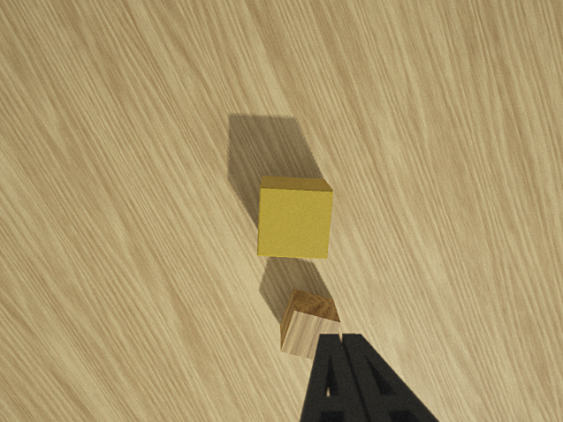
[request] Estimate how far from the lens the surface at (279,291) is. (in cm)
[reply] The camera is 22.2cm from the surface at (279,291).
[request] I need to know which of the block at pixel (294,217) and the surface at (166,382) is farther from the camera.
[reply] It's the surface at (166,382).
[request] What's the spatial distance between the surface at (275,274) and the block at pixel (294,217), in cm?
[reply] approx 5.8cm
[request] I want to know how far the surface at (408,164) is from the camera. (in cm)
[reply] I'd say 20.3cm.
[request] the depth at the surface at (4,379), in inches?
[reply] Looks like 9.2in.
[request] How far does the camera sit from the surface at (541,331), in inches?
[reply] Depth: 9.1in.
